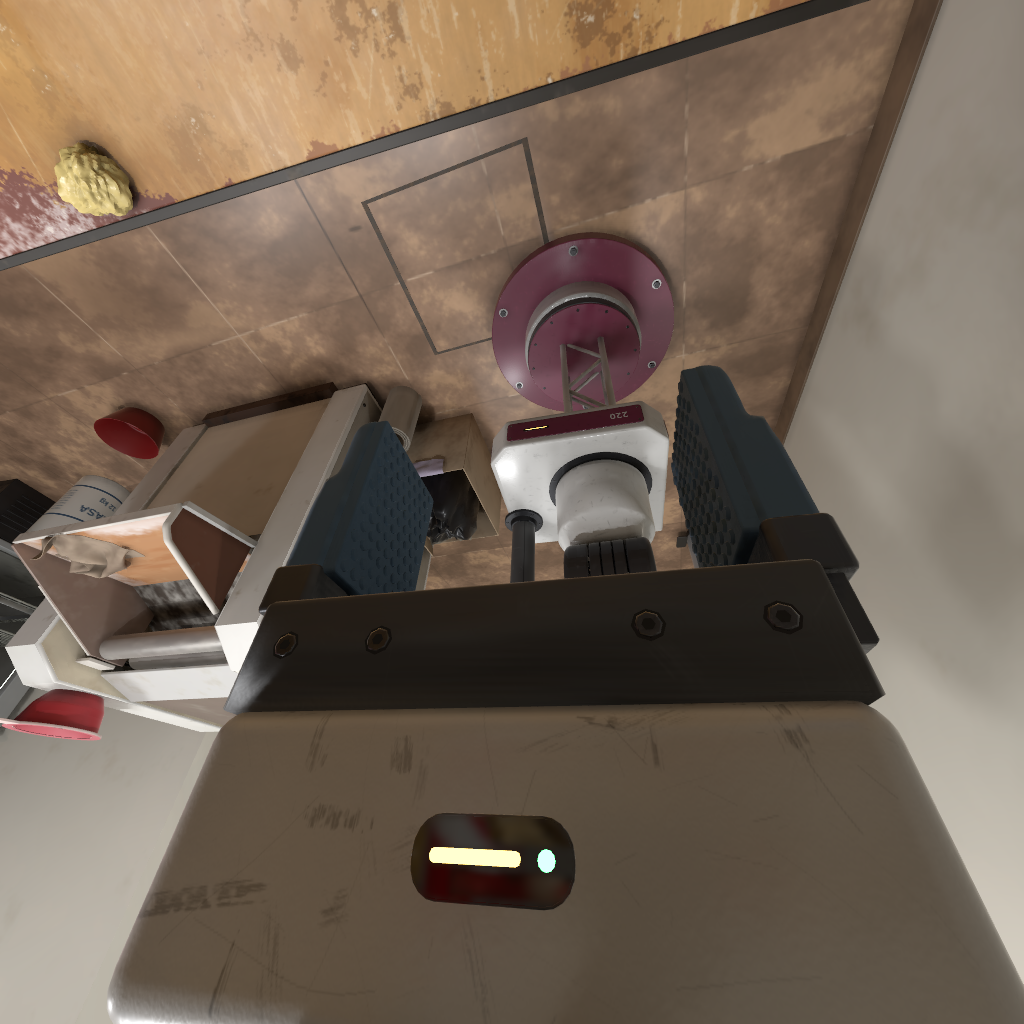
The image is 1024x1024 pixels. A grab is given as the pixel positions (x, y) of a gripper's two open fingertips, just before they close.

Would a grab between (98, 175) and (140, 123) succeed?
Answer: No

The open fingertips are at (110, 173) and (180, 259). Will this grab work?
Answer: No

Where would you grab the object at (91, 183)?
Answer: [[56, 129], [136, 225]]

